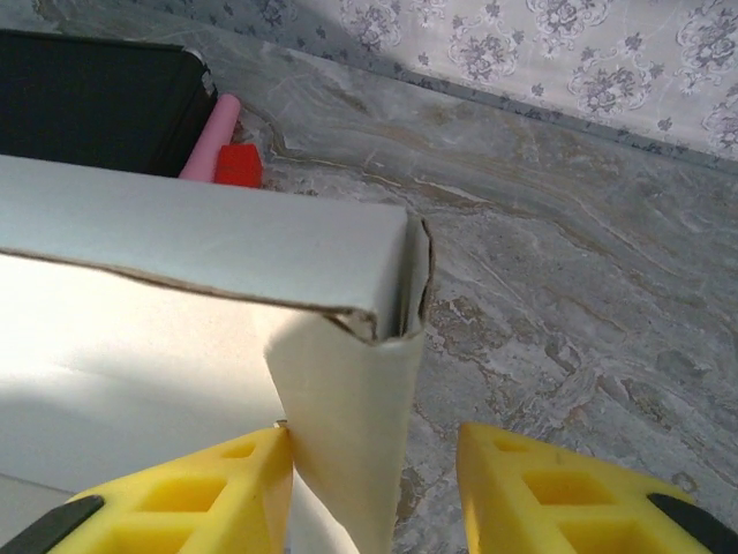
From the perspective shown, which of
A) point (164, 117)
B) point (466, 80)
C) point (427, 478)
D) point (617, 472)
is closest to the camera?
point (617, 472)

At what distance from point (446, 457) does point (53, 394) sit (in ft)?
0.783

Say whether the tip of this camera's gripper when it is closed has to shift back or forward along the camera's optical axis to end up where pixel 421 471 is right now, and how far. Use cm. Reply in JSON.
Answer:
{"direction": "forward", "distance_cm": 20.0}

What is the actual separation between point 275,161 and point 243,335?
0.363 metres

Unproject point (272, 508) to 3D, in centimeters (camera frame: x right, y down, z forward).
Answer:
(-1.7, 4.1, 7.9)

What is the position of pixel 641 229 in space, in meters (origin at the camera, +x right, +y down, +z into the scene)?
(0.225, -0.040, 0.371)

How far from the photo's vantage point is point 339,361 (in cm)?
7.0

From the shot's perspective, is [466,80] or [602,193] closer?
[602,193]

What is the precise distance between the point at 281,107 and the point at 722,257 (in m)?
0.410

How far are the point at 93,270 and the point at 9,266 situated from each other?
0.020m

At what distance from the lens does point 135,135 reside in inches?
13.63

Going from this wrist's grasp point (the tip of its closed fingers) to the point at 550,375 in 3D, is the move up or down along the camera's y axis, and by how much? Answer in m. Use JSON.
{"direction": "down", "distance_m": 0.034}

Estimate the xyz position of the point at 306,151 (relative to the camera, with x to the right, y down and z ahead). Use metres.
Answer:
(-0.060, -0.118, 0.421)

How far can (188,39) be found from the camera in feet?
1.648

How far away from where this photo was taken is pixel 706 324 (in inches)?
13.06

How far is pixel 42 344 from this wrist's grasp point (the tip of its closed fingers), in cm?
8.1

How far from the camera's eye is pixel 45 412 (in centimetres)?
13.2

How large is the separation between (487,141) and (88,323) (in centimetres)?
39.2

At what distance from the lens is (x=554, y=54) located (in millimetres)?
391

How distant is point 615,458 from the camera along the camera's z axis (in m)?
0.293

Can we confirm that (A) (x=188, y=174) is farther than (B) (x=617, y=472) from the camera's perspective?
Yes

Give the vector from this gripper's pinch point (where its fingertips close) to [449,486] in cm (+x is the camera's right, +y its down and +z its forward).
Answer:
(5.0, 9.9, 19.6)

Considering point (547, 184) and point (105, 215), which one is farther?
point (547, 184)

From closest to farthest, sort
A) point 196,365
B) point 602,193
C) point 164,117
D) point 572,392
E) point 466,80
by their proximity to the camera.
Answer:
point 196,365 → point 572,392 → point 164,117 → point 602,193 → point 466,80

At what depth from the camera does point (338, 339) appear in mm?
67

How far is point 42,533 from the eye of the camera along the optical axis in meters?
0.057

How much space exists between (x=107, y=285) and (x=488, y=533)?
78 millimetres
